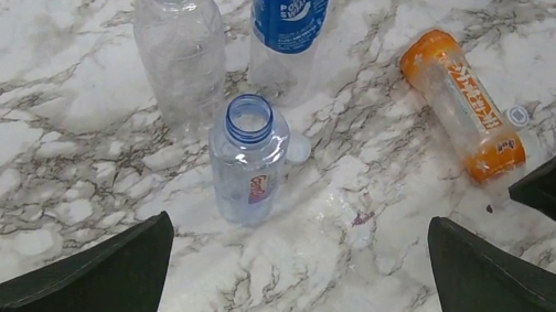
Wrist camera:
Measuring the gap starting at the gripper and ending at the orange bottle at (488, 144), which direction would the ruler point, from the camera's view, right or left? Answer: right
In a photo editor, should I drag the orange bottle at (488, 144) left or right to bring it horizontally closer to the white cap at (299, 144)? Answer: left
